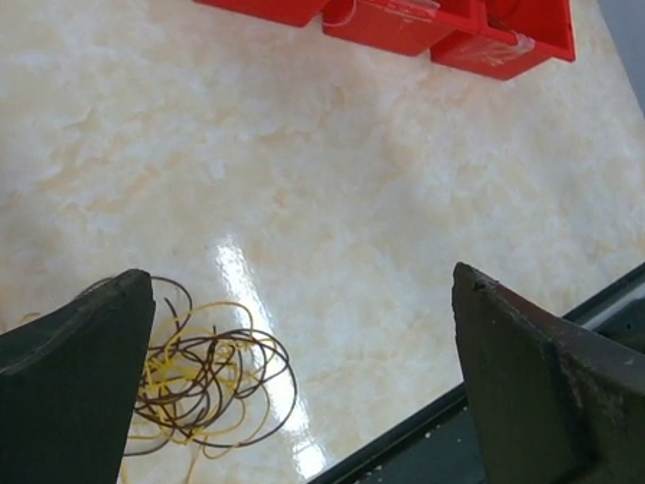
(1) Is point (403, 145) further away from the camera than point (185, 265)?
Solution: Yep
(2) Work out how far point (351, 176) is from the camera's viewpoint. Use cm.
Solution: 48.9 centimetres
(3) closest to cam between point (639, 481) and point (175, 338)?
Solution: Point (639, 481)
(4) Please report the distance between the lens and point (149, 465). Use cm.
Solution: 37.9 centimetres
(5) Check: point (82, 143) nearer than 20 centimetres to camera?
Solution: Nope
